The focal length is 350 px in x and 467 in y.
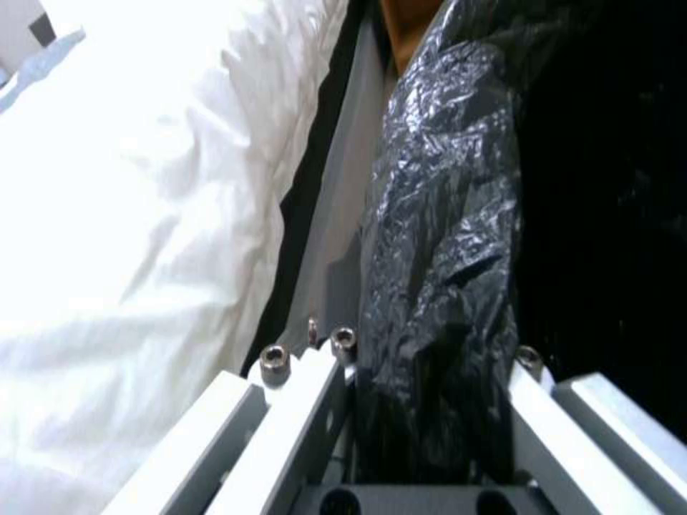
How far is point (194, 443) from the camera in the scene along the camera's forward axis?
0.066 m

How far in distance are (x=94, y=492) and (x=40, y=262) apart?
0.129m

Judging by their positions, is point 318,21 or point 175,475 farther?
point 318,21

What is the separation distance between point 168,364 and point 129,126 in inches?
6.88

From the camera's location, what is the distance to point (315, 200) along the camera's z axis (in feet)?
2.477

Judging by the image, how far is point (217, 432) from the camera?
6.9cm

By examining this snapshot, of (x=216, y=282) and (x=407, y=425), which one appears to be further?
(x=216, y=282)

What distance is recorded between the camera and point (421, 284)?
8.3 centimetres

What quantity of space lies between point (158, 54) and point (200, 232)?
0.168 metres

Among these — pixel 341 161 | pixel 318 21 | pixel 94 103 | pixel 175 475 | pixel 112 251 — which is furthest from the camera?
pixel 341 161

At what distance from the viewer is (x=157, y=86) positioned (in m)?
0.366

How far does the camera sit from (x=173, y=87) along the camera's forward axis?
37.5 cm

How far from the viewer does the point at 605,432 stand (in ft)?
0.222

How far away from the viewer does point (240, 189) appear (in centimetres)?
41.6

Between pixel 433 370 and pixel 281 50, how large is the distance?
1.869ft

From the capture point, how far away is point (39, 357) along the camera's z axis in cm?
23.2

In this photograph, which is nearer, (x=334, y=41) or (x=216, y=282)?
(x=216, y=282)

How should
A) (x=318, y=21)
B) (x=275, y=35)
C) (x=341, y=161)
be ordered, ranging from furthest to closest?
(x=341, y=161) > (x=318, y=21) > (x=275, y=35)

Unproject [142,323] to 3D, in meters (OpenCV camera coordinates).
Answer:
(-0.163, 0.041, 0.284)

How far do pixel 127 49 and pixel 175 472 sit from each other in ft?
1.469

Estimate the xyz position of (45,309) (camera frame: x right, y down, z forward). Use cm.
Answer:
(-20.8, 2.8, 24.3)

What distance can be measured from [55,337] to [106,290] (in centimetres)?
4.2

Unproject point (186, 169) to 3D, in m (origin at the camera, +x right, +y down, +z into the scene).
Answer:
(-0.161, -0.068, 0.363)
